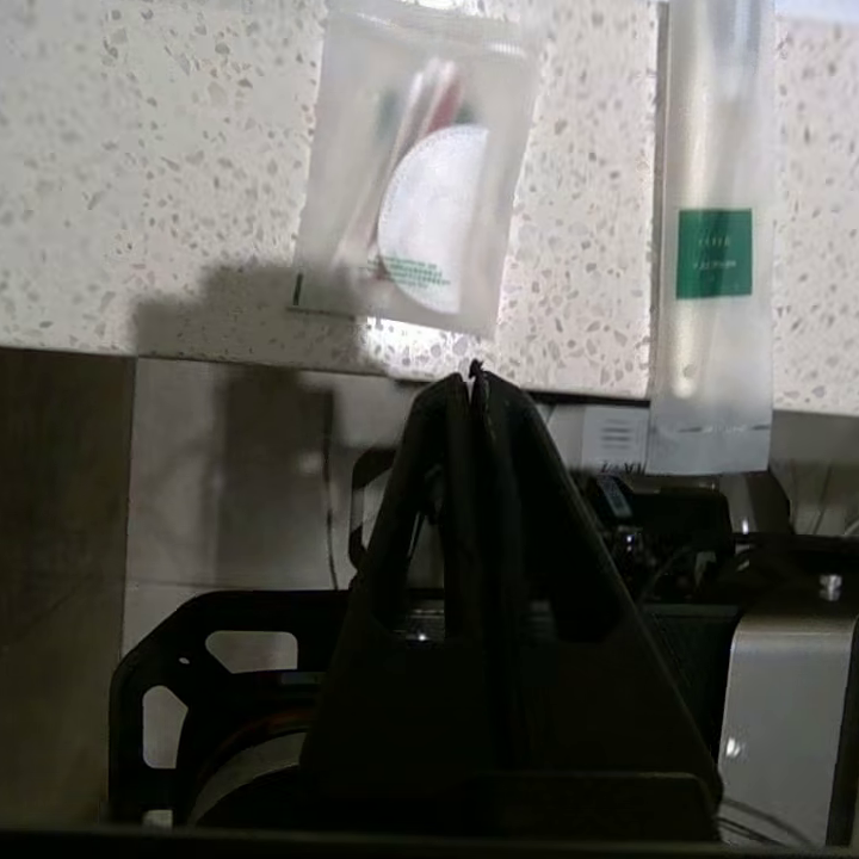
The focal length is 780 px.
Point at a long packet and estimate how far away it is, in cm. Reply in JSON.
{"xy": [710, 347], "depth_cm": 25.8}
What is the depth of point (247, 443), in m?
1.180
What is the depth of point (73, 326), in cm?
24.9
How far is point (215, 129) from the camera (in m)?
0.243
